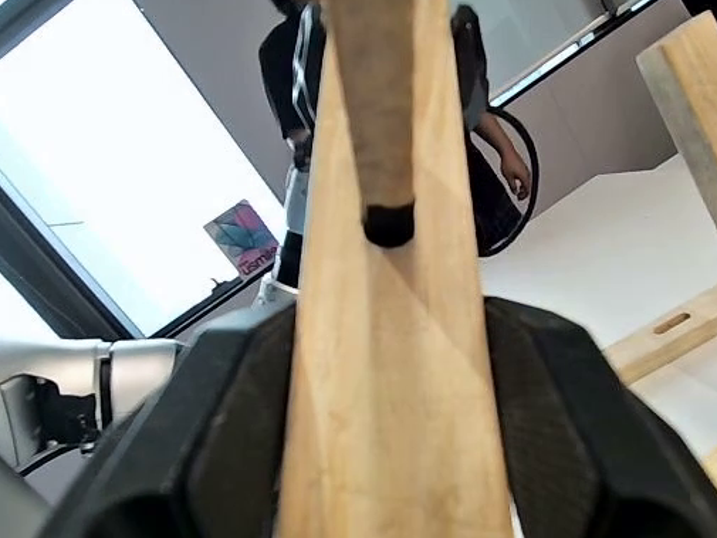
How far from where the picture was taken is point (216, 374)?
0.066 m

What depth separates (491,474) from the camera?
72 millimetres

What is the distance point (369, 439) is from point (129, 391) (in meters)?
0.273

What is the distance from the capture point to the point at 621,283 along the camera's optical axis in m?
0.488

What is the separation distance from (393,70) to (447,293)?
0.043 metres

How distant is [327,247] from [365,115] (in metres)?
0.035

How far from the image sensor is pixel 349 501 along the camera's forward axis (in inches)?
2.83

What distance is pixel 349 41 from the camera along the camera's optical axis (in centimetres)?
6.0

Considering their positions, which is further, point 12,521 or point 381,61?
point 12,521

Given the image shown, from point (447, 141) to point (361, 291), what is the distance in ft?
0.152

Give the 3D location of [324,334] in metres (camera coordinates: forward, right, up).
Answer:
(0.086, -0.007, -0.013)

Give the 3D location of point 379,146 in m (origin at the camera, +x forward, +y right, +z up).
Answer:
(0.072, 0.004, 0.020)

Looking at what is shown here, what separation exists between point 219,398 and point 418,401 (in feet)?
0.116

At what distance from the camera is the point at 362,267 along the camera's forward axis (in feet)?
0.302

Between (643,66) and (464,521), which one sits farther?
(643,66)

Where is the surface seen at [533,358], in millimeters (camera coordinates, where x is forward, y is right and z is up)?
(67, 28, -14)

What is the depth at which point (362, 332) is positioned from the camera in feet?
0.279

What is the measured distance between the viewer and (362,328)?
8.5 cm

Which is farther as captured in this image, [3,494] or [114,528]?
[3,494]

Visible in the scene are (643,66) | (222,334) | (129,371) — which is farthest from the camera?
(129,371)

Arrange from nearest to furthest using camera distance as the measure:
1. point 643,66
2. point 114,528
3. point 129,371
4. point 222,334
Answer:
point 114,528 < point 222,334 < point 643,66 < point 129,371

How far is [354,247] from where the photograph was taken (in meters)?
0.095
